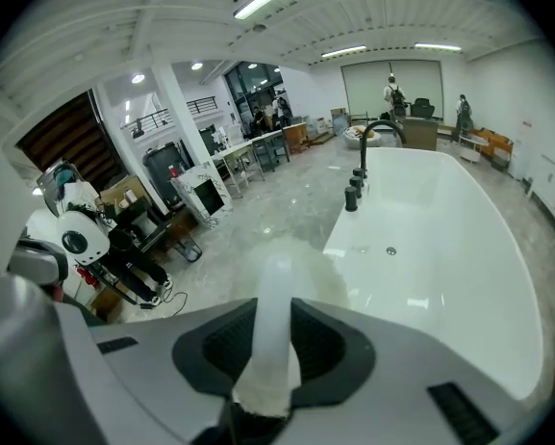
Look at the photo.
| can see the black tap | True. |
